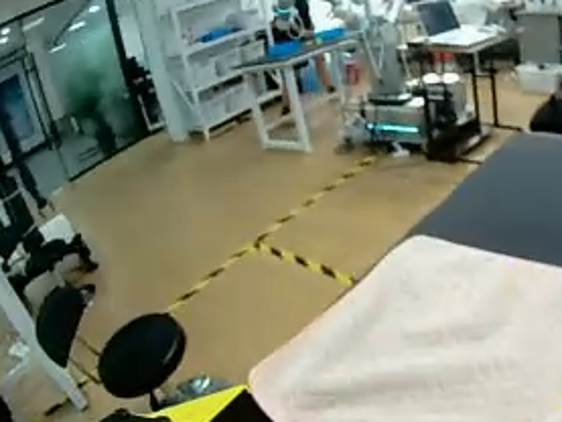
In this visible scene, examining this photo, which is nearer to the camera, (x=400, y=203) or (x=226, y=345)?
(x=226, y=345)

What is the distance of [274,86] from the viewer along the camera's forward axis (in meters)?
4.179

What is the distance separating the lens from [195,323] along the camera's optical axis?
167.3cm

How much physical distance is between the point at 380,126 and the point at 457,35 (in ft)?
2.470

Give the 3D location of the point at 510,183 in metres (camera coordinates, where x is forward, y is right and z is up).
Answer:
(0.597, 0.351, 0.046)

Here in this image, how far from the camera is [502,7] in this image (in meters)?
3.114

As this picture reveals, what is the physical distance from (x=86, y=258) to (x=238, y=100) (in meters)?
2.098

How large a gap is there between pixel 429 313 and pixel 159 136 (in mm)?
4379

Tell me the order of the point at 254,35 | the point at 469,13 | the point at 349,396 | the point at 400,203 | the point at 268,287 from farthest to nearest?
the point at 254,35
the point at 469,13
the point at 400,203
the point at 268,287
the point at 349,396

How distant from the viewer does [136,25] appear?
135.19 inches

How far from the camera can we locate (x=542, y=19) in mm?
2507

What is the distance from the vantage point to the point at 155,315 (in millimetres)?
1214

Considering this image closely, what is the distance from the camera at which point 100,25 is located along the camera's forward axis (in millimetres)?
3765

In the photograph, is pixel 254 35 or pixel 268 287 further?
pixel 254 35

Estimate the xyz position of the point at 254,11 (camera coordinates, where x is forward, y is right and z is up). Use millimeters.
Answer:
(3624, -331, 1791)

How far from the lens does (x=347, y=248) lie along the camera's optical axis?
1.808 m

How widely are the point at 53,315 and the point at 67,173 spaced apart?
3411mm

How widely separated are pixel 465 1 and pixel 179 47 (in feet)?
8.272

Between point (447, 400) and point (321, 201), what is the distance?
192.4 centimetres

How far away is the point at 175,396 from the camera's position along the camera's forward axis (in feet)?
4.032

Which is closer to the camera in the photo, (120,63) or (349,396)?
(349,396)

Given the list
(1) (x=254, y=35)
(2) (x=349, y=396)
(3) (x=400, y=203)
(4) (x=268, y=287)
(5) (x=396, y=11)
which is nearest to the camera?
(2) (x=349, y=396)

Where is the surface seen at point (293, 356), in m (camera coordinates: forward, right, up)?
(0.421, 0.008, -0.146)
